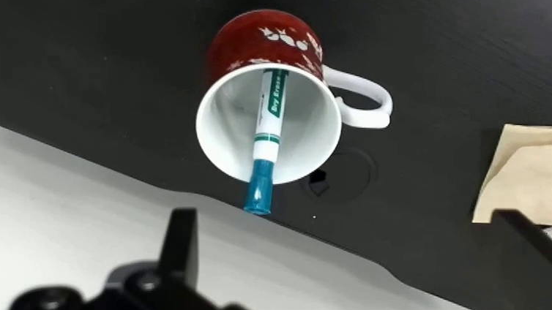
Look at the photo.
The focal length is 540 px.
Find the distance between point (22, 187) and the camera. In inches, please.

20.4 in.

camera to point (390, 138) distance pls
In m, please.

0.476 m.

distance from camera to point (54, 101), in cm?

43.3 cm.

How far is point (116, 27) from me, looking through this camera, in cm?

40.1 cm.

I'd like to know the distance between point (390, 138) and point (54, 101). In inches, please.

11.3 in.

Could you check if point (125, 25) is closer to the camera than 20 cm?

No.

